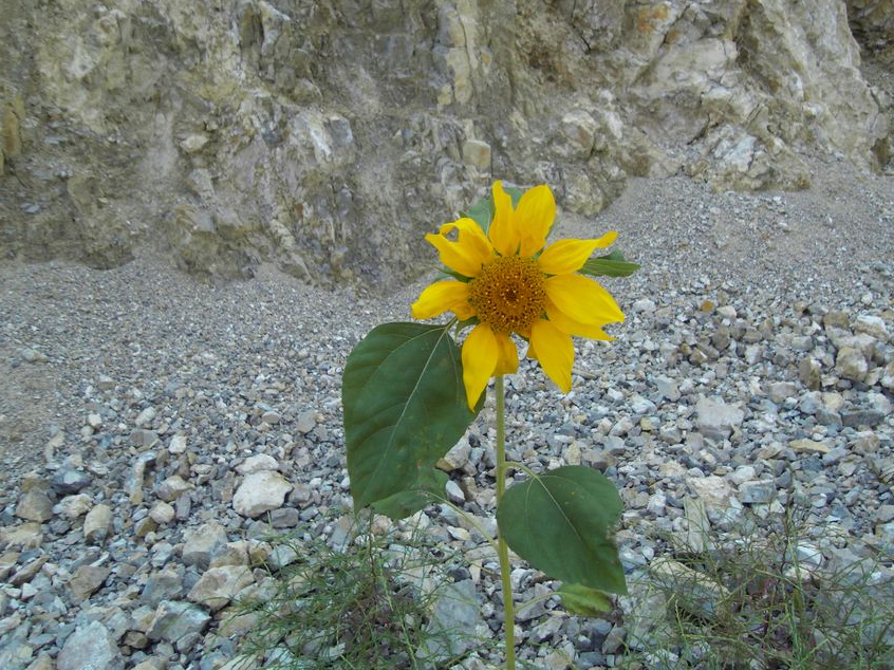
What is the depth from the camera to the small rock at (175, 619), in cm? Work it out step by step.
Opposite edges: (153, 620), (210, 620)
True size across the view ≈ 9.2 cm
Size in the image = 210 - 153 = 57 px
Focal length ≈ 730 px
Depth = focal length * true size / size in the image = 730 * 9.2 / 57 = 117.8 cm
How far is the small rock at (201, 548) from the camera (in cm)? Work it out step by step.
Opposite edges: (217, 523), (186, 564)
True size across the view ≈ 8.9 cm
Size in the image = sqrt((217 - 186)^2 + (564 - 523)^2) = 51 px
Depth = focal length * true size / size in the image = 730 * 8.9 / 51 = 127.4 cm
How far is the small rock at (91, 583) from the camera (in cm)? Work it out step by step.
Opposite edges: (74, 598), (106, 566)
True size across the view ≈ 8.4 cm
Size in the image = sqrt((106 - 74)^2 + (598 - 566)^2) = 45 px
Depth = focal length * true size / size in the image = 730 * 8.4 / 45 = 136.3 cm
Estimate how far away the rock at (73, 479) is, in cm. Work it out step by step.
Opposite edges: (50, 481), (91, 481)
True size across the view ≈ 8.4 cm
Size in the image = 91 - 50 = 41 px
Depth = focal length * true size / size in the image = 730 * 8.4 / 41 = 149.6 cm
